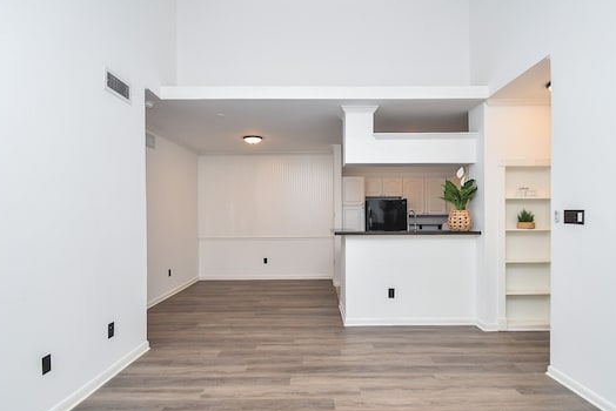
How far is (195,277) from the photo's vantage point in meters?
6.73

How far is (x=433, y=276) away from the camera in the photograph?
3.87m

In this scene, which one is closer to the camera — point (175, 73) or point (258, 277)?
point (175, 73)

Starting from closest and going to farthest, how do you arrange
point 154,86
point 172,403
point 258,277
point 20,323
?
point 20,323, point 172,403, point 154,86, point 258,277

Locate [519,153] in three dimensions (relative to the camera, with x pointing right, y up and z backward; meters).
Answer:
(2.27, 0.56, -3.59)

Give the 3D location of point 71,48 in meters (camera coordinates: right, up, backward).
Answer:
(-1.56, 1.04, -2.39)

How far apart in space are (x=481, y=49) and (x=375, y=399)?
3.60 metres

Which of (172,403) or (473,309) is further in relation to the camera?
(473,309)

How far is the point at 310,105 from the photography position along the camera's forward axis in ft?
12.4

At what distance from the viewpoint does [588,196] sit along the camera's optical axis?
2.20 meters

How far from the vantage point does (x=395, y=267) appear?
12.8 feet

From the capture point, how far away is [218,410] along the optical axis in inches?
88.0

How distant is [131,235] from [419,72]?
3.49m

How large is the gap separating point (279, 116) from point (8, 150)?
275 centimetres

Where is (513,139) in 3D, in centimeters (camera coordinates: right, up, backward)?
(221, 71, -360)

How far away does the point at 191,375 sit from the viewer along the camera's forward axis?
275 cm

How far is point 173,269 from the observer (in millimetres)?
5733

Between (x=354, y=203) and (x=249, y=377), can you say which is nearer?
(x=249, y=377)

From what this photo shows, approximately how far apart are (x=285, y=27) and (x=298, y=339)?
345cm

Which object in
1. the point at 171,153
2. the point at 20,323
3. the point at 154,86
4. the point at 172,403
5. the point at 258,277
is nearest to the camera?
the point at 20,323

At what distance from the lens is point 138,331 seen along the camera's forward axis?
318 centimetres

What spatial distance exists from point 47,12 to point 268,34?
2295 millimetres

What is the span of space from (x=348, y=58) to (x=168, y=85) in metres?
2.01
